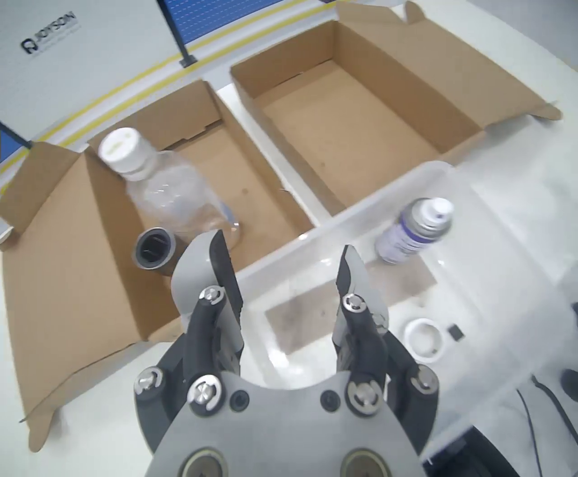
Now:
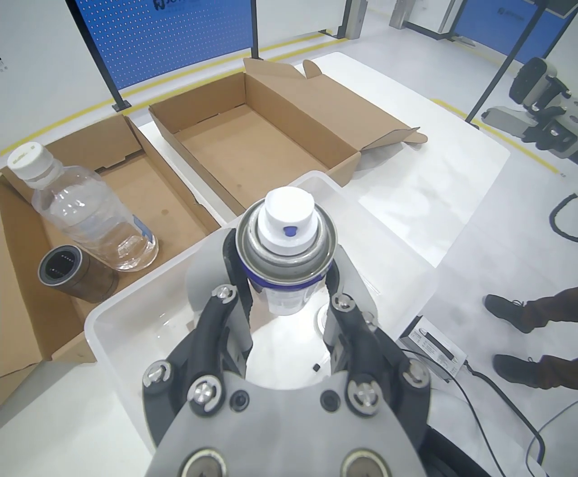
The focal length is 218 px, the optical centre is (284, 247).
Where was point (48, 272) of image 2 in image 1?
[143, 255]
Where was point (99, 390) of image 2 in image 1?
hidden
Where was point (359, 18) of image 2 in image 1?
out of view
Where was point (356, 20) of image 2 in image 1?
out of view
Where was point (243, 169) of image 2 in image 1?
[328, 144]
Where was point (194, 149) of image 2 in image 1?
[273, 118]
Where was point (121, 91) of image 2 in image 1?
[187, 45]
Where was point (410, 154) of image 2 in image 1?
[539, 133]
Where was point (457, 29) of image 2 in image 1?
out of view
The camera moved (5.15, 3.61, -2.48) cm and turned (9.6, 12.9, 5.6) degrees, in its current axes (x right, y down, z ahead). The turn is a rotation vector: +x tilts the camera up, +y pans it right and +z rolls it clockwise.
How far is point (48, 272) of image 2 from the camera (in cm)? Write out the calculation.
In image 1: (143, 255)
Lens distortion: too large to triangulate
Depth by eye ≈ 21.9 cm
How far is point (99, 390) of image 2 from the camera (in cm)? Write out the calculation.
In image 1: hidden, so can't triangulate
Depth by eye ≈ 23.1 cm
